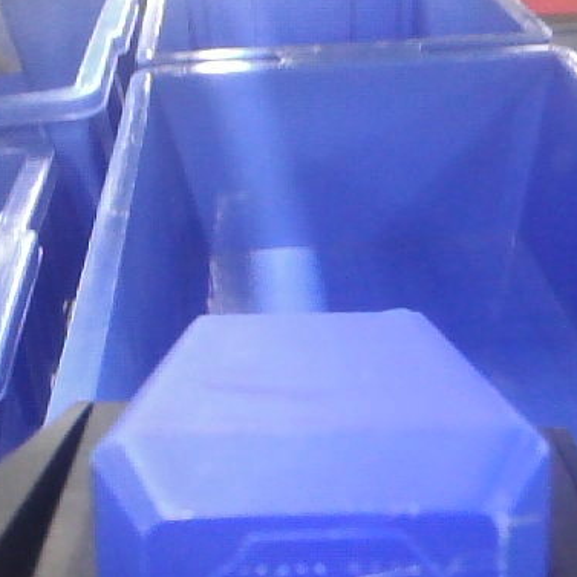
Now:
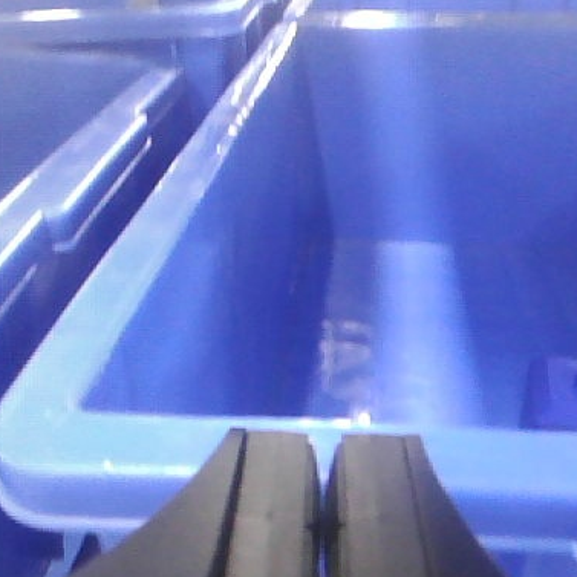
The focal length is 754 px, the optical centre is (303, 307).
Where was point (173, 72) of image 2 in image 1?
[47, 161]
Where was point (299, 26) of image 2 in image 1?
[154, 73]
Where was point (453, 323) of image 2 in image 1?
hidden
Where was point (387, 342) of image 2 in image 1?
hidden
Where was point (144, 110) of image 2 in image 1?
[31, 224]
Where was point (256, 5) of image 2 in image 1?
[111, 70]
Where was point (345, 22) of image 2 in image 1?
[195, 67]
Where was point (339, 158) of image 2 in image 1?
[206, 185]
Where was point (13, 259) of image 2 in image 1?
out of view
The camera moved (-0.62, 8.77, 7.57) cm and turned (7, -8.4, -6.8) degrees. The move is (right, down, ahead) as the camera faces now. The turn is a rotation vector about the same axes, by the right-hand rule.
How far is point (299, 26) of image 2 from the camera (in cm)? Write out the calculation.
Same point in image 1: (154, 73)
Lens distortion: small
Without the rotation = (154, 73) rotated by (-7, 8.4, 6.8) degrees = (291, 165)
Shift in y = 165 − 26 = 139 px
Pixels from centre = 165 − 307 = -142 px
Depth = (focal length × move down − pixels from centre × move ahead) ÷ shift = (754 × 8.77 − (-142) × 7.57) ÷ 139 = (6612.58 − (-1074.94)) ÷ 139 = 7687.52 ÷ 139 = 55.3 cm
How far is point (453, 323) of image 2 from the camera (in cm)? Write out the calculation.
Same point in image 1: hidden, so can't triangulate
Depth by eye ≈ 50.8 cm
